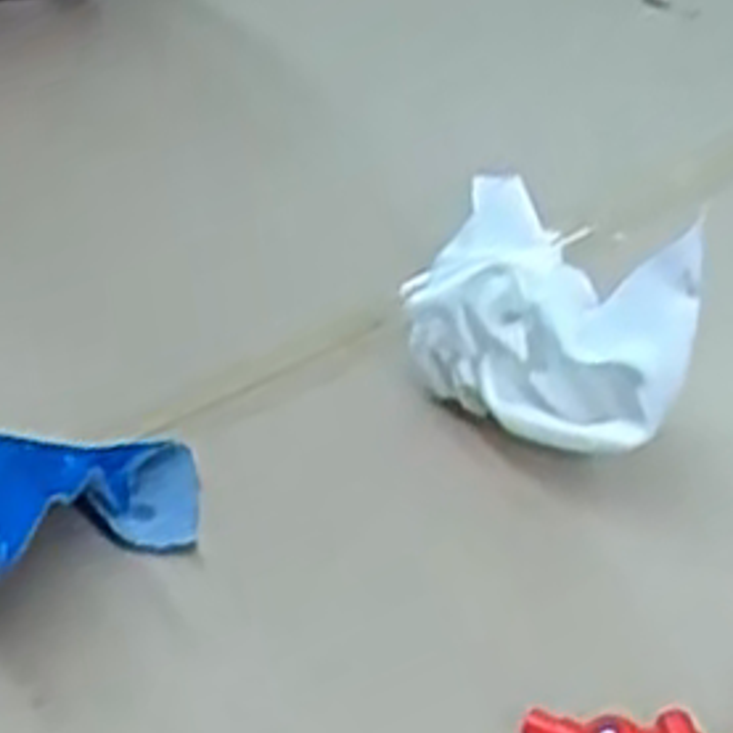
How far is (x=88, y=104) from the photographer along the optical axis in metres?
0.487

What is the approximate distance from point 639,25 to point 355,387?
7.07 inches

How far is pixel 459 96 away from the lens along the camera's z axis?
0.507 m

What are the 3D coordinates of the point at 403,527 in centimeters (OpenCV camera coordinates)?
(0.8, 3.4, 37.7)

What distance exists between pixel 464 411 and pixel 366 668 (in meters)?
0.071

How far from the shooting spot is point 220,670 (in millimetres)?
346

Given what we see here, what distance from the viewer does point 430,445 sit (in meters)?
0.393

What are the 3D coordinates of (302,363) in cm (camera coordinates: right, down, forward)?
(-1.5, -0.1, 41.6)

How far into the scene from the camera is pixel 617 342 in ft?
1.201

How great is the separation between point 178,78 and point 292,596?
0.185 m

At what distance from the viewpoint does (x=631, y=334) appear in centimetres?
36.5

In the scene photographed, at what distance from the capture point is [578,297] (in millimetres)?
383

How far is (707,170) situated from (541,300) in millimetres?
107

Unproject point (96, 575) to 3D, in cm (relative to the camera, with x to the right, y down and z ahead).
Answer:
(-5.4, 4.2, 35.7)

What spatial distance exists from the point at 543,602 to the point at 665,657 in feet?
0.086

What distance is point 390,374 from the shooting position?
409mm

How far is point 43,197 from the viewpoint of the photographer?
0.462m

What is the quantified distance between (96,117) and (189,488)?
14.7cm
